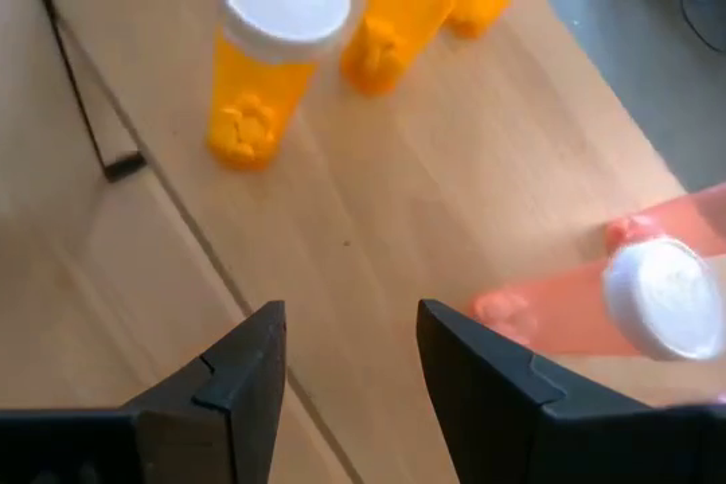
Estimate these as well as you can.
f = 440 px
the orange bottle seen at (262, 81) up/down from approach axis (gripper frame) (inches; use signs: + is down) = -2.2
the orange bottle seen at (262, 81) approach depth from fingertips (inches) = 0.4
